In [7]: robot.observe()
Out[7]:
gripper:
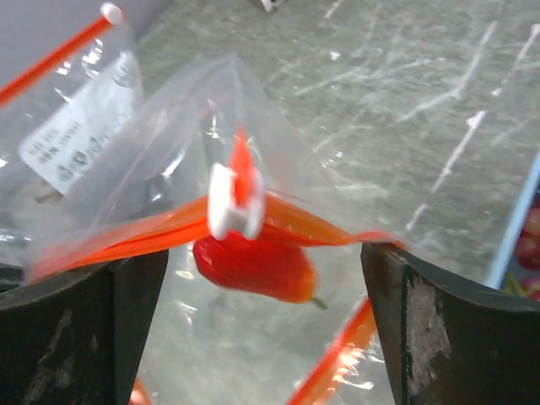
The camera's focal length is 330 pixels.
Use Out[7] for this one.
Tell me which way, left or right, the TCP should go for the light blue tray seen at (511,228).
right
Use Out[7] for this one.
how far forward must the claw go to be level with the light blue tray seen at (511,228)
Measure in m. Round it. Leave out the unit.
0.04
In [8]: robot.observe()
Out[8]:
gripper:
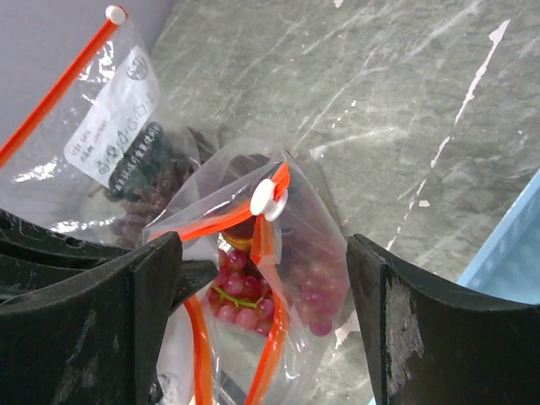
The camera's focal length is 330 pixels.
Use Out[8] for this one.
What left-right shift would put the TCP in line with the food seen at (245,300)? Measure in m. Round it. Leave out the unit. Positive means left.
0.02
